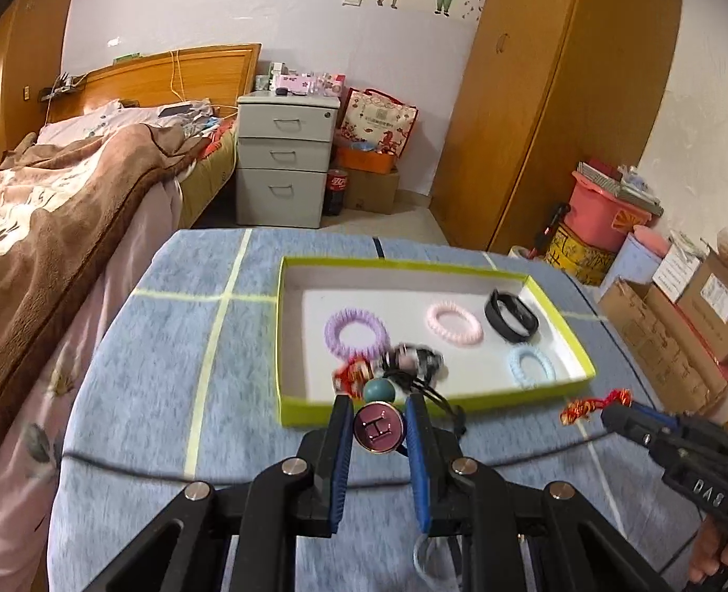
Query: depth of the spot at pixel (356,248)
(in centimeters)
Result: 36.8 centimetres
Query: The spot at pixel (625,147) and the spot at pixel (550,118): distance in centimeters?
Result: 38.5 centimetres
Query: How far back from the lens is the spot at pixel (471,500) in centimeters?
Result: 6.1 centimetres
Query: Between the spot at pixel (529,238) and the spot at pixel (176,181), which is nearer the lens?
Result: the spot at pixel (176,181)
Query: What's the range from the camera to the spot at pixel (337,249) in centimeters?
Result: 35.9 centimetres
